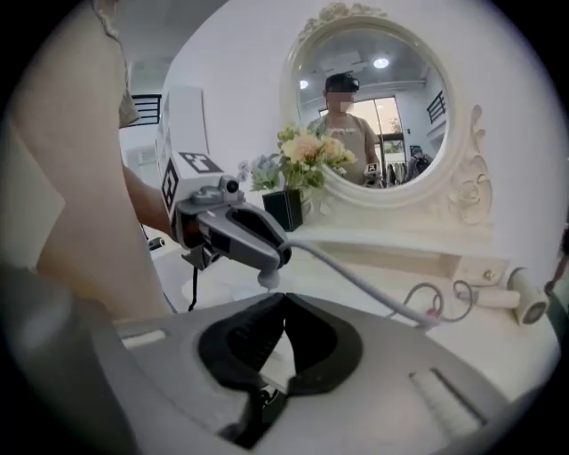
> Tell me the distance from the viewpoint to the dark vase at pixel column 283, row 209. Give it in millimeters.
approximately 393 millimeters
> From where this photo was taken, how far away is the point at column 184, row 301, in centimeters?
approximately 31.1 centimeters
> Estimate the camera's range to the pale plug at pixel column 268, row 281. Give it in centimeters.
approximately 14.1 centimeters
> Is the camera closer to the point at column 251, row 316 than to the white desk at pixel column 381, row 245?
yes
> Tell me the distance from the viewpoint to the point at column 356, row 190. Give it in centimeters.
approximately 35.4 centimeters
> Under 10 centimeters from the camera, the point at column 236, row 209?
no
